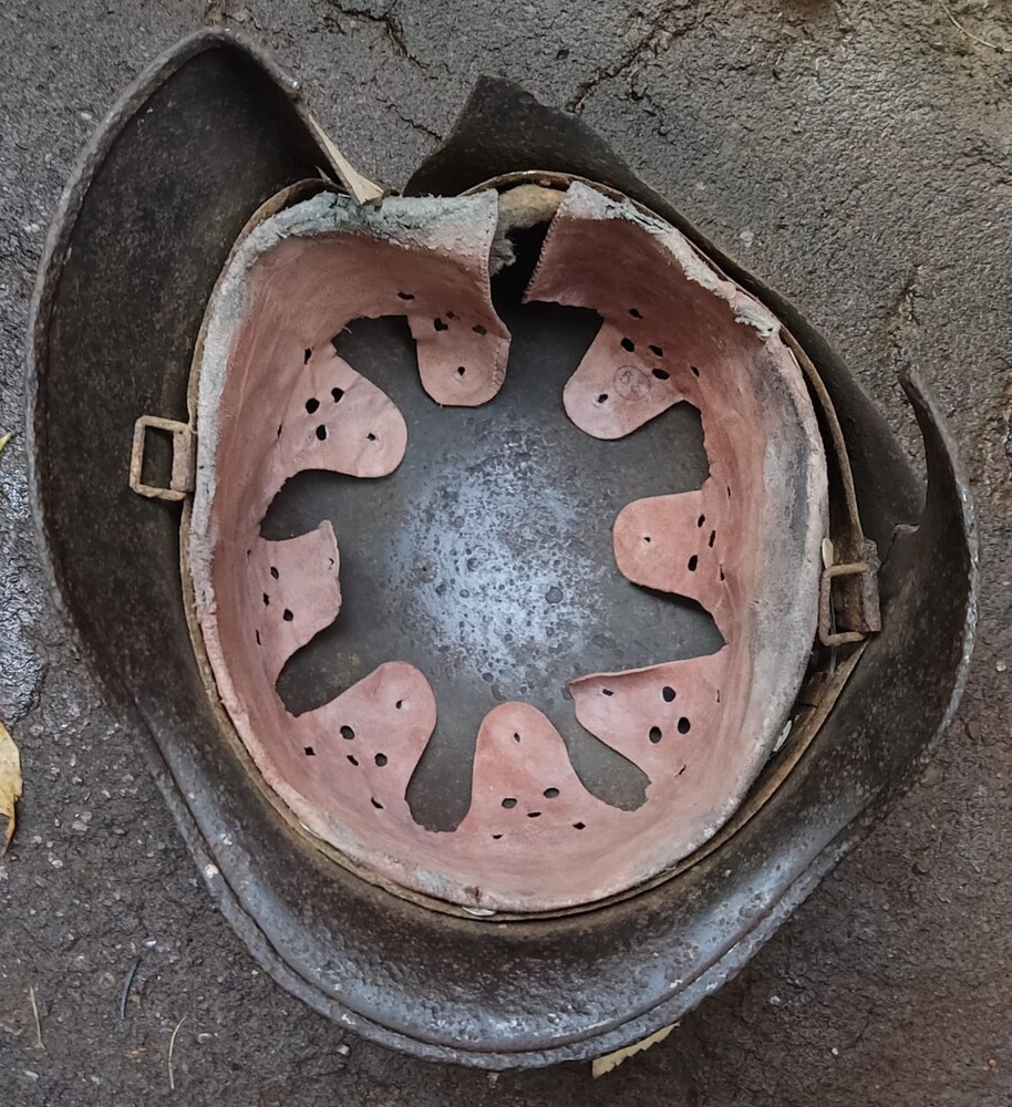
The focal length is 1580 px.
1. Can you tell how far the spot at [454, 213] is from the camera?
Around 18.5 in
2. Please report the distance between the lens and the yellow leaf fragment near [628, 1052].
Around 21.3 in
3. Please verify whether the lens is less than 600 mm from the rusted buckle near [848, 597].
Yes
